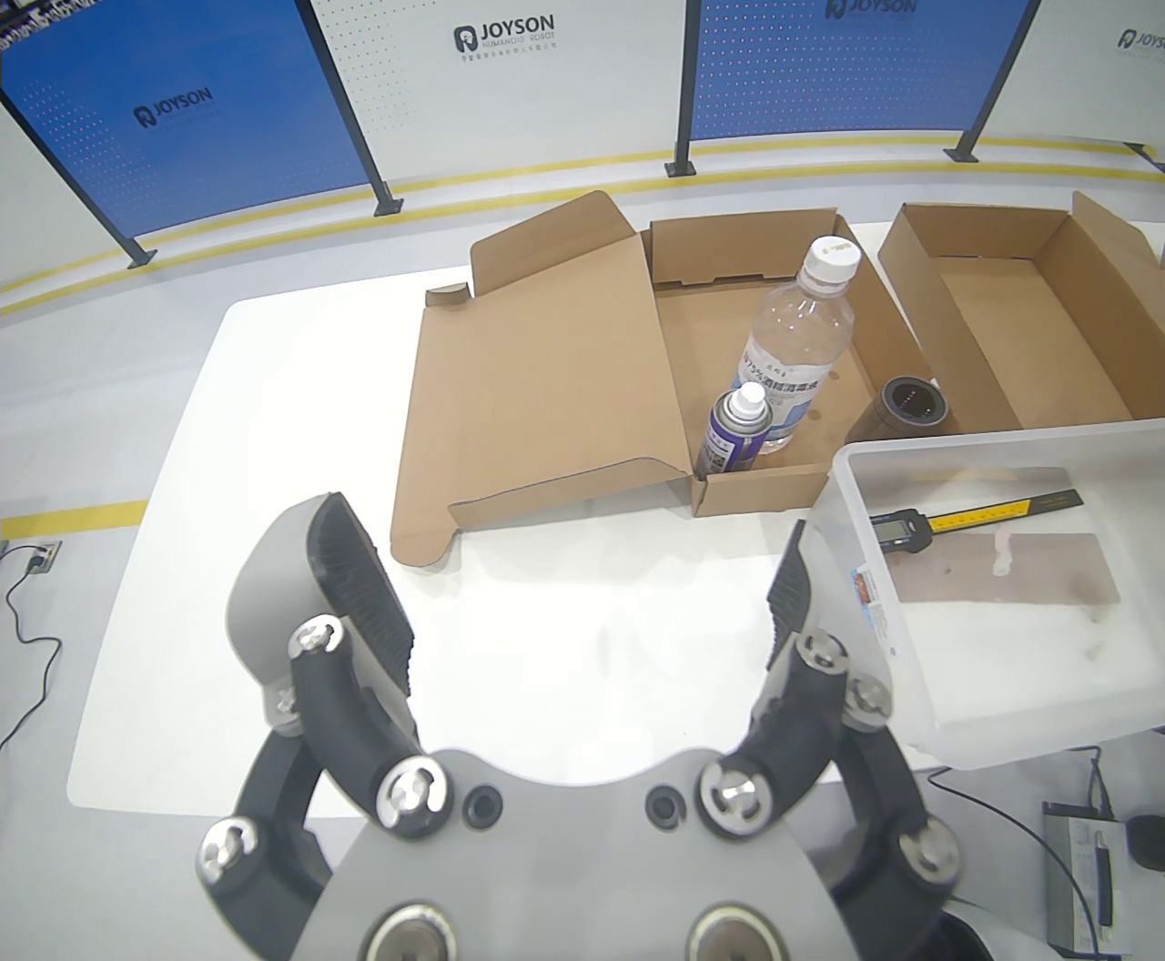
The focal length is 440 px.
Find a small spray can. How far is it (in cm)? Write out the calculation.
Position in the image: (742, 415)
Endpoints: (709, 425), (763, 441)
Size in pixels = √((763 - 709)² + (441 - 425)²) = 56 px
Physical size ≈ 4.0 cm
Depth = focal length × physical size / size in pixels = 440 × 4.0 / 56 = 31.4 cm
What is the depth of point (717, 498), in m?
0.352
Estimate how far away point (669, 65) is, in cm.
176.6
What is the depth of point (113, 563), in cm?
132.4
